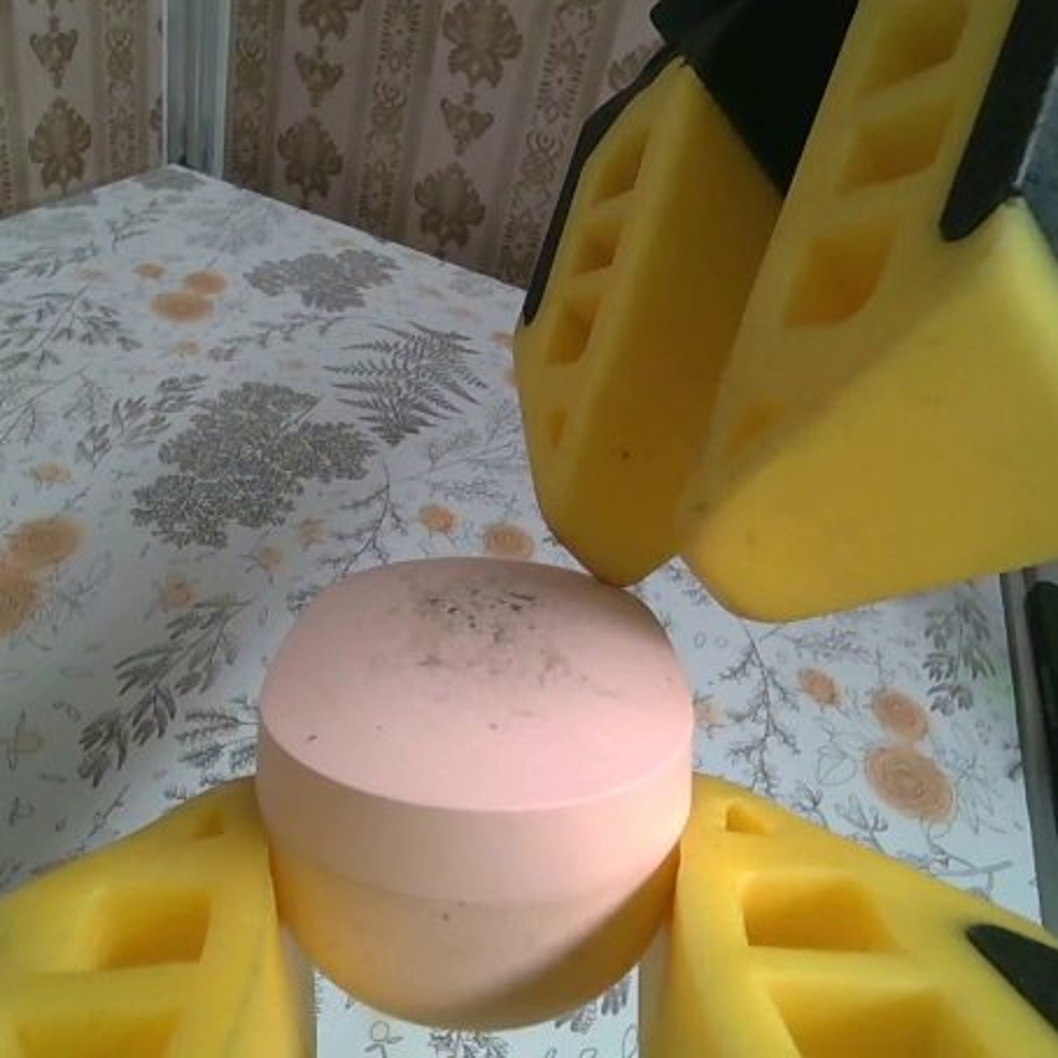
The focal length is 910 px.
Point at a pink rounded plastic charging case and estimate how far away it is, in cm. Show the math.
Pixel: (476, 760)
Endpoints: (256, 781), (689, 806)
Size in the image = sqrt((689 - 256)**2 + (806 - 781)**2) = 434 px
Actual size ~ 3.5 cm
Distance from the camera = focal length * actual size / size in the image = 910 * 3.5 / 434 = 7.3 cm
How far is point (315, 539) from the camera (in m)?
0.442
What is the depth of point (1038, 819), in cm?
39.0
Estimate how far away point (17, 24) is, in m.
0.645
